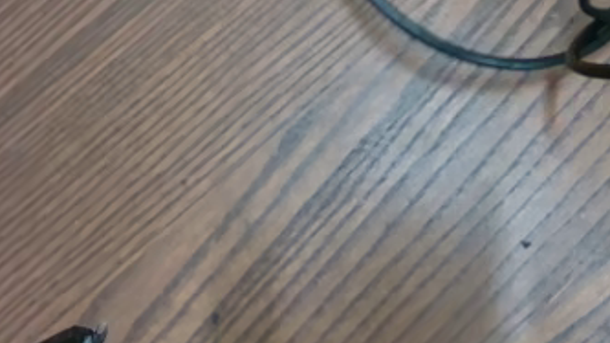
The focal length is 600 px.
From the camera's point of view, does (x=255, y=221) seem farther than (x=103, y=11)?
No

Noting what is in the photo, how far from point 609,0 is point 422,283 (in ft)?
0.45

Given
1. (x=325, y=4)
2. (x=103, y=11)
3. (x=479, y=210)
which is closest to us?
(x=479, y=210)

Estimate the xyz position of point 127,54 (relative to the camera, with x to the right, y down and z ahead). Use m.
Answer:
(-0.074, -0.050, 0.265)

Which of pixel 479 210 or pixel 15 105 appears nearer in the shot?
pixel 479 210

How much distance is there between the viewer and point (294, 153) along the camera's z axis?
245 millimetres

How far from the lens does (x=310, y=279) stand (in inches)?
9.36

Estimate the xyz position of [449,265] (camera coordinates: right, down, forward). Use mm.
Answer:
(56, 36, 227)

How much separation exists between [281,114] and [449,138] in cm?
6.9

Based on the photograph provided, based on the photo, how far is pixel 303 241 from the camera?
0.788 feet

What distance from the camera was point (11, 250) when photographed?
265mm

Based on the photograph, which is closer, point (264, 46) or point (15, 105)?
point (264, 46)

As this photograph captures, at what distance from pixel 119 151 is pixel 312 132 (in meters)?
0.08

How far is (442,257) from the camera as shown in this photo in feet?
0.75

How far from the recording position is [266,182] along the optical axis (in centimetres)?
24.6

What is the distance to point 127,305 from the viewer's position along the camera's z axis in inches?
9.94

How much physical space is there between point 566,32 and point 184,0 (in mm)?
161

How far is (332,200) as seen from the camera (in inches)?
9.42

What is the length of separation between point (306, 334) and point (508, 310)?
78mm

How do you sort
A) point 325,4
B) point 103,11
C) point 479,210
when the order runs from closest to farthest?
point 479,210 → point 325,4 → point 103,11

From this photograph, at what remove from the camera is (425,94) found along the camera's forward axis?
0.24m

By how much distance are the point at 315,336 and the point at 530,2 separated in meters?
0.16

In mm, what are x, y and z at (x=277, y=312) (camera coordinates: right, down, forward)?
(-10, 55, 239)
